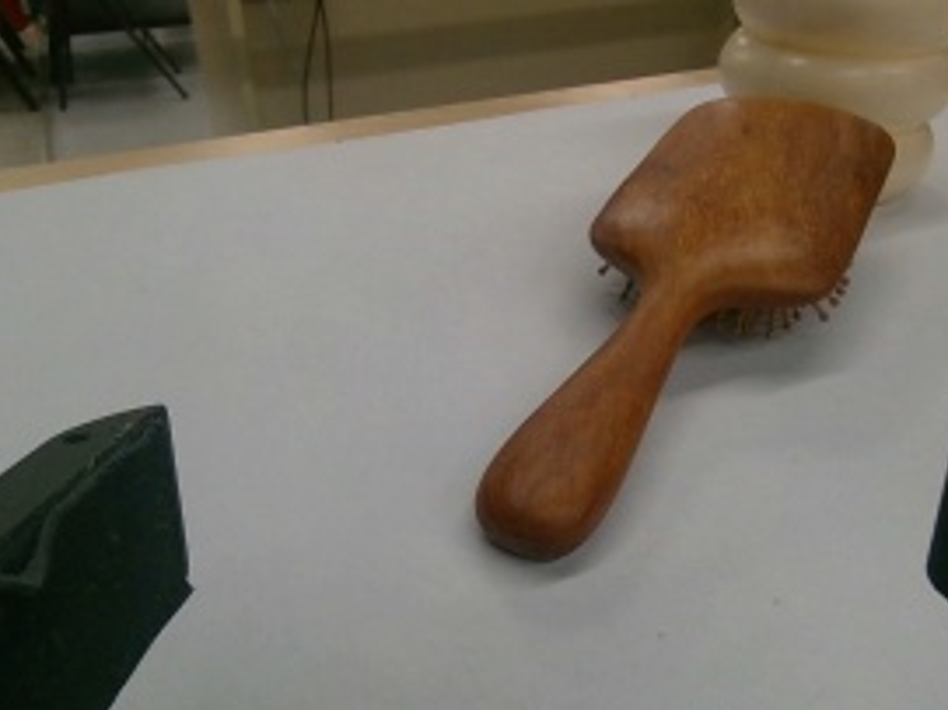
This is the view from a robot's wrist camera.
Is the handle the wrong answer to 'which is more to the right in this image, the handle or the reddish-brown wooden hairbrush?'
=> Yes
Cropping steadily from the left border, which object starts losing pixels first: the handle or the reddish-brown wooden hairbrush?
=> The handle
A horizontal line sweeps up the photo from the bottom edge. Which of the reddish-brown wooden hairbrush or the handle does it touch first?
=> The handle
